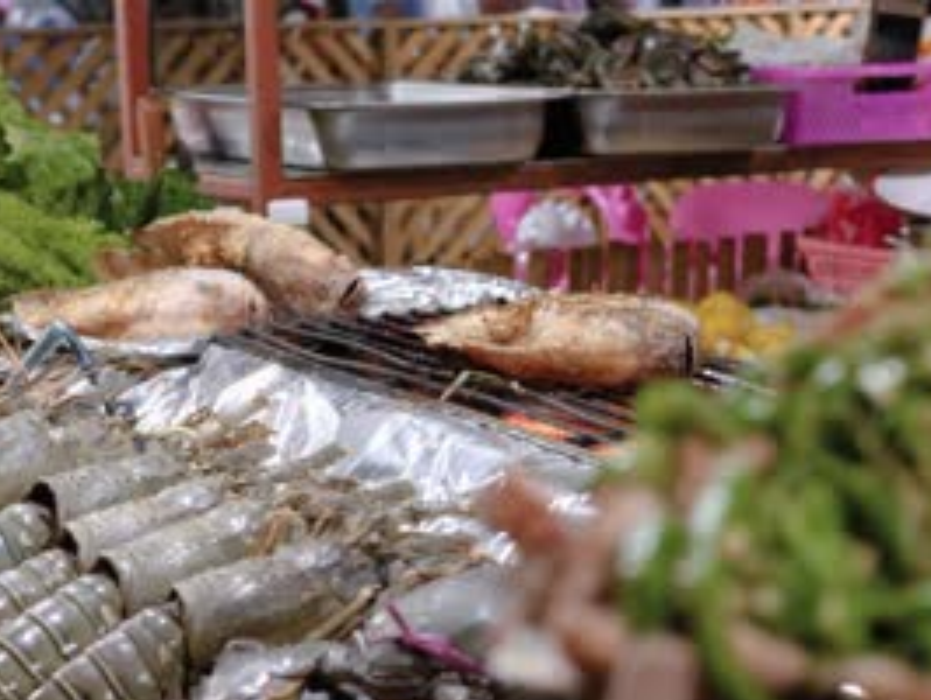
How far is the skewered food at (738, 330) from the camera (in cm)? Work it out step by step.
Opposite edges: (696, 303), (782, 350)
True size: about 25.7 cm
Size in pixels = sqrt((782 - 696)^2 + (350 - 303)^2) = 98 px
Focal length: about 2050 px
Depth = focal length * true size / size in pixels = 2050 * 25.7 / 98 = 537.6 cm
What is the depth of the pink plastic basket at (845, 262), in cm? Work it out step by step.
Opposite edges: (795, 240), (895, 255)
True size: about 30.6 cm
Size in pixels = sqrt((895 - 795)^2 + (255 - 240)^2) = 101 px
Depth = focal length * true size / size in pixels = 2050 * 30.6 / 101 = 621.1 cm
